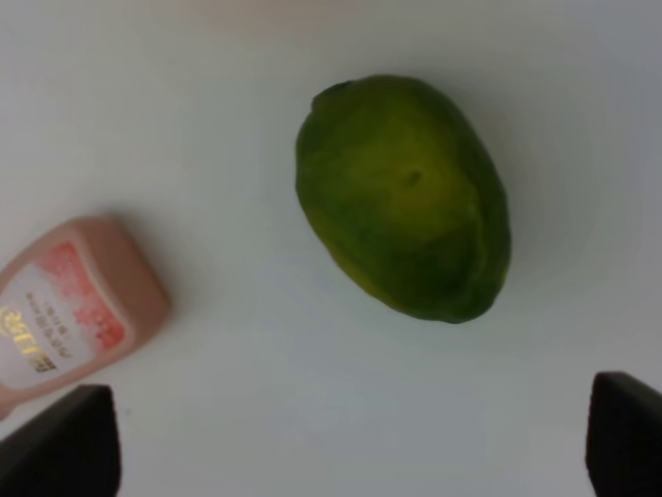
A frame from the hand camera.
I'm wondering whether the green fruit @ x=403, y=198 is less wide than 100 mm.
Yep.
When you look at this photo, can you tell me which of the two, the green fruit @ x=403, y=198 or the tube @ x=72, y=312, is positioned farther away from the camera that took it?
The tube, it's more distant.
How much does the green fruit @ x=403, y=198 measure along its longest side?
Around 3.5 in, longest side.
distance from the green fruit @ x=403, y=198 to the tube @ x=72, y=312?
Just about 5.2 in.
